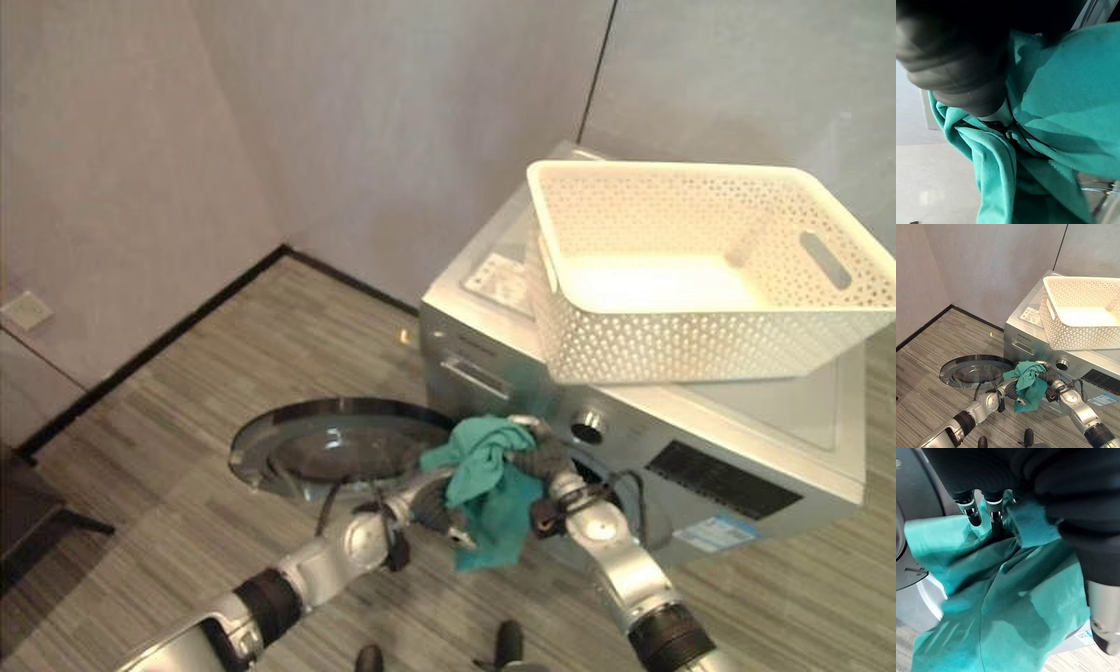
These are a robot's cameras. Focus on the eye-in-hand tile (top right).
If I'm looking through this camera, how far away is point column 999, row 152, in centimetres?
8.5
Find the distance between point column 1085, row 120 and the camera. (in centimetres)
8.8
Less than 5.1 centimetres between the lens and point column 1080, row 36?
No.
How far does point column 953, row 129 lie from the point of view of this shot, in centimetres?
10.7
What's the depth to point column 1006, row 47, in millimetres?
73
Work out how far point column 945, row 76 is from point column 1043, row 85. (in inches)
2.1
